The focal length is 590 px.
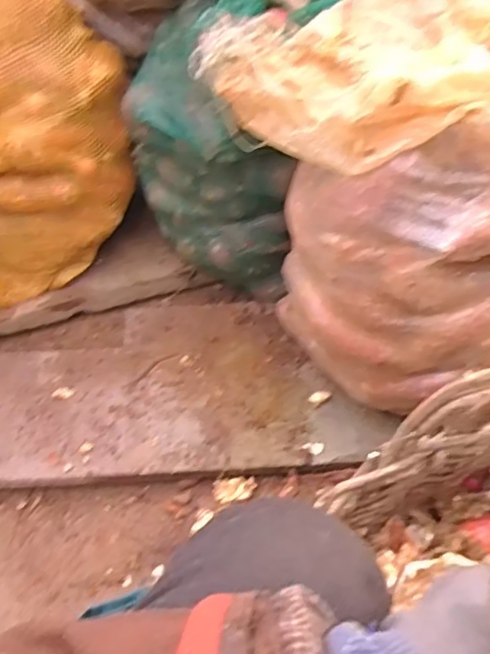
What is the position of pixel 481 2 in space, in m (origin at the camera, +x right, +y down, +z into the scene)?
(0.245, -0.338, 0.615)

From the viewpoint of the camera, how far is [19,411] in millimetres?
832

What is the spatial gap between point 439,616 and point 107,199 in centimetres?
71.8

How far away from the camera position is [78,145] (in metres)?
0.809

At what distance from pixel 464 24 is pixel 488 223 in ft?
0.747

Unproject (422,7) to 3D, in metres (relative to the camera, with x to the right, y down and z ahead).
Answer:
(0.188, -0.341, 0.625)

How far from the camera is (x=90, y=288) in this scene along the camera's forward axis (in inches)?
38.49

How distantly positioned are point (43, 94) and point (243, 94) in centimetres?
34.2

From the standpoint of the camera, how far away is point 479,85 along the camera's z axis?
0.540 metres

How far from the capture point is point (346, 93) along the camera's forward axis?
1.797 feet

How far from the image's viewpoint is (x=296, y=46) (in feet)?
1.931

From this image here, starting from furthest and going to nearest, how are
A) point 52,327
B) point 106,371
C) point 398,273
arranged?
point 52,327
point 106,371
point 398,273

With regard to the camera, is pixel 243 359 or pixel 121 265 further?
pixel 121 265

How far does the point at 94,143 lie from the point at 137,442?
42.3cm

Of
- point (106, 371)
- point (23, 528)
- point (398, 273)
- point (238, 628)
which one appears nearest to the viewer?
point (238, 628)

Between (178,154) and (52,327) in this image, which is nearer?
(178,154)

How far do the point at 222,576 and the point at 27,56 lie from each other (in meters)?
0.718

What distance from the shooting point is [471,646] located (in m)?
0.259

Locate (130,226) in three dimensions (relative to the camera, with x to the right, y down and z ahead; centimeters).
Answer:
(-20.2, -17.7, 101.8)

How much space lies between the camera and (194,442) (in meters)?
0.807

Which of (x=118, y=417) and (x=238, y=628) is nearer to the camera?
(x=238, y=628)

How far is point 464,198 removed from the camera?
58.4 cm

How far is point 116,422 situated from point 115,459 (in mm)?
58
